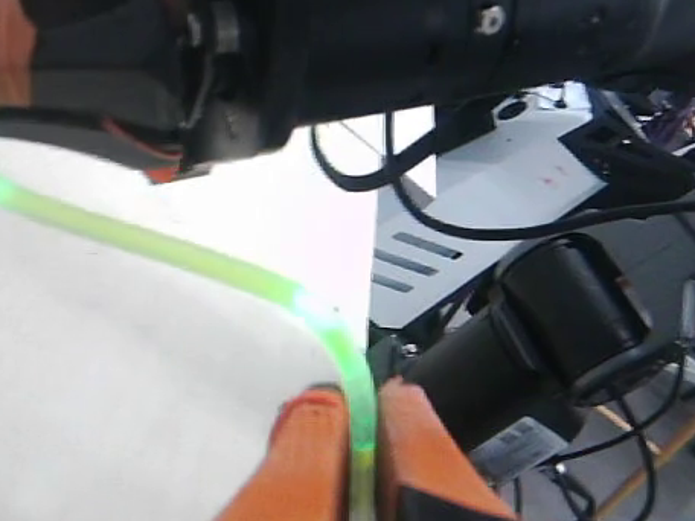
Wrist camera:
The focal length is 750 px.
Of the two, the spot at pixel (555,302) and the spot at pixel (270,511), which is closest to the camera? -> The spot at pixel (270,511) is closer.
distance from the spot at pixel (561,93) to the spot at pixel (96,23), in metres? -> That's roughly 1.289 m.
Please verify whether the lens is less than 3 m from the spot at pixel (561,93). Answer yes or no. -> yes
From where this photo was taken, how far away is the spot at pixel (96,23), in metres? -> Somewhere near 0.135 m.
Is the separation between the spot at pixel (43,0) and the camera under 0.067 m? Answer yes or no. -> no
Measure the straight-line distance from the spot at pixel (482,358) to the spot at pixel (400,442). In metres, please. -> About 0.352 m apart.
